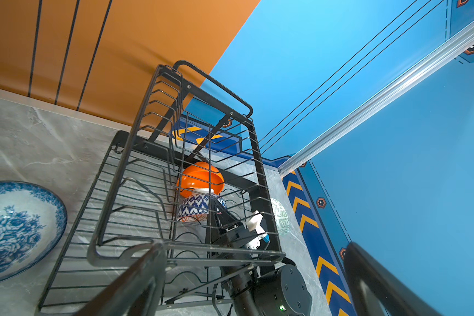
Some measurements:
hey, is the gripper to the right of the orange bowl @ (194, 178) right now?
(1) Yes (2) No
1
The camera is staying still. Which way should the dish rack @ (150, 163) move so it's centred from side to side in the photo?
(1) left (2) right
2
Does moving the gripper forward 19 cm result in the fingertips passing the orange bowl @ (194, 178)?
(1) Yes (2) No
2
